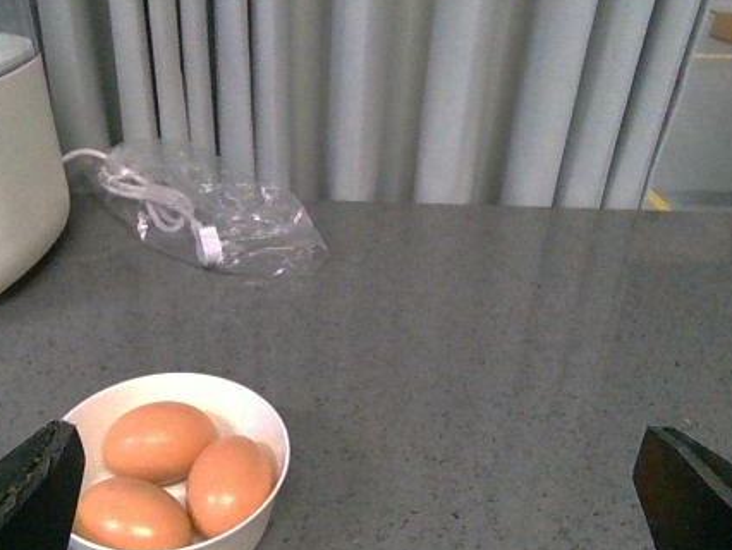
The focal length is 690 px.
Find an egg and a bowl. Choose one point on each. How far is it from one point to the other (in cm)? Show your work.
Egg: at (155, 444), depth ~ 34.3 cm
Bowl: at (239, 409), depth ~ 36.6 cm
Gap in the image plane ~ 4.3 cm
Depth gap = 36.6 - 34.3 = 2.3 cm
Total distance = sqrt(gap in the image plane**2 + depth gap**2) = sqrt(4.3**2 + 2.3**2) = 4.9 cm
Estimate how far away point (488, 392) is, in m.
0.436
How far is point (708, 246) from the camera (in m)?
0.617
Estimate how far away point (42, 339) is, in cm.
48.7
